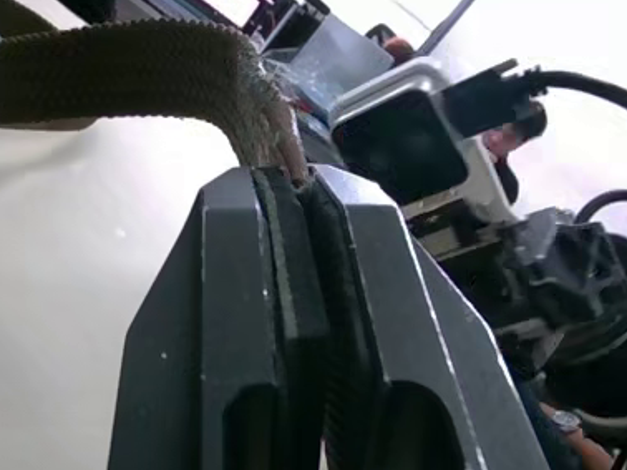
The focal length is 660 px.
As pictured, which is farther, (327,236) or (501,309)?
(501,309)

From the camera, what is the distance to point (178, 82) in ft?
0.394

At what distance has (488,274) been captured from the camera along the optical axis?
0.863 feet

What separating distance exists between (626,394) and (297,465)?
1.052 ft

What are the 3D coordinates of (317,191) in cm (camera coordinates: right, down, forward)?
(0.0, -0.5, 8.0)

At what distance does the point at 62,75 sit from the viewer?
0.397 feet

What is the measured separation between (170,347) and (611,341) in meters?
0.300

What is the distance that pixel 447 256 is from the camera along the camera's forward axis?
0.842ft

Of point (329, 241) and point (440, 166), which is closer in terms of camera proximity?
point (329, 241)

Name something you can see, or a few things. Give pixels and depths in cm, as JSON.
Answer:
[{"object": "belt", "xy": [130, 73], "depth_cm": 12.0}]

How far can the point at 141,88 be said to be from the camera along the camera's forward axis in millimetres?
121

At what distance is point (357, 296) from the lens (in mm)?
66

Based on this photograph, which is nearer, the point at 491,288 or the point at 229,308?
the point at 229,308

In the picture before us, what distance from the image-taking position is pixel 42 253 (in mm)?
280

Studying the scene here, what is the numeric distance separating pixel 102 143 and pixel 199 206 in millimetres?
367

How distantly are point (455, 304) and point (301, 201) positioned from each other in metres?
0.023

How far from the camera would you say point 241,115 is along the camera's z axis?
0.111 meters

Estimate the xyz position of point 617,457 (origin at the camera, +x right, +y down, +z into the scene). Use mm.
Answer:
(154, 113, 359)
